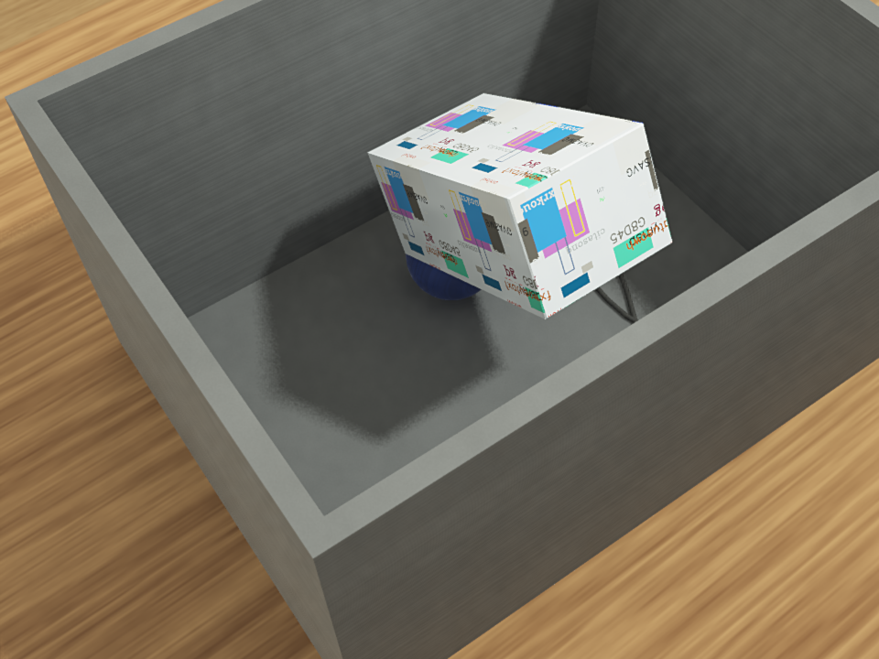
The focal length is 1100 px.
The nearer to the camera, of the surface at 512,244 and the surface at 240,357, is the surface at 512,244.
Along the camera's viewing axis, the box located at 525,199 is 21 inches out.
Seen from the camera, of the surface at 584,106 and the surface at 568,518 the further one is the surface at 584,106.
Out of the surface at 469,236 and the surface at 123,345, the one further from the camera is the surface at 123,345.
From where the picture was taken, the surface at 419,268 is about 28 inches away.
